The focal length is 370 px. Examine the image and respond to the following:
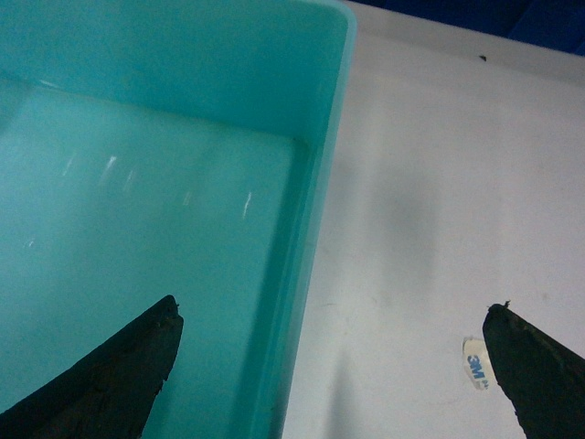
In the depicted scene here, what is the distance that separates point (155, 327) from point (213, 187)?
16.3 centimetres

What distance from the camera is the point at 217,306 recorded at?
211mm

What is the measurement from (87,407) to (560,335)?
251 millimetres

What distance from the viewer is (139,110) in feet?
0.836

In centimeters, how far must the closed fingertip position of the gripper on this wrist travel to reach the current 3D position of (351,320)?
11.8

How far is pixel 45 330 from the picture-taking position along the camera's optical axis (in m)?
0.200

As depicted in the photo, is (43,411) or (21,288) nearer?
(43,411)

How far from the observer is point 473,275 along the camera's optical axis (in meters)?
0.230

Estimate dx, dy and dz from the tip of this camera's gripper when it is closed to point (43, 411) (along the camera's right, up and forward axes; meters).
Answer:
(-0.052, -0.008, -0.039)

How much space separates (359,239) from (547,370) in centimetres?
15.8

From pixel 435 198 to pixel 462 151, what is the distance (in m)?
0.049

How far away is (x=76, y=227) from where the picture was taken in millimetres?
222

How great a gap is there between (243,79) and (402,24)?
0.184m

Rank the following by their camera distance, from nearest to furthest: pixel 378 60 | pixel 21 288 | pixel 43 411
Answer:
pixel 43 411
pixel 21 288
pixel 378 60

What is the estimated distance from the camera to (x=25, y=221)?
8.68 inches

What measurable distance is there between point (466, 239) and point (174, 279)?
0.186m

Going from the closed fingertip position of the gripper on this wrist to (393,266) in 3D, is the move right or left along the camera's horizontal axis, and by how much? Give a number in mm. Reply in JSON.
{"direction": "right", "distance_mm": 49}

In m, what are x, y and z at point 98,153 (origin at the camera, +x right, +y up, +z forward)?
(-0.133, 0.048, 0.241)

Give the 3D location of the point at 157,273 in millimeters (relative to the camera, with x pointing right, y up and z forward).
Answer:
(-84, -27, 215)

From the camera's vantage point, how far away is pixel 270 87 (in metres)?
0.218

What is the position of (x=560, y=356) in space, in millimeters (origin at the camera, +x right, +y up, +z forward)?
(56, -28, 78)

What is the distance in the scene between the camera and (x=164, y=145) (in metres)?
0.246

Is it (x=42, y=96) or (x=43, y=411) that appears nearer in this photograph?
(x=43, y=411)

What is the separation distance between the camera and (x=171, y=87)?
23.5 cm

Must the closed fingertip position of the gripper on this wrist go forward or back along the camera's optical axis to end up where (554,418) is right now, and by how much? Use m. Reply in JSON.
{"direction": "back", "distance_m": 0.025}

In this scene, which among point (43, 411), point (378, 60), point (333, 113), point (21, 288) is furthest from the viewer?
point (378, 60)
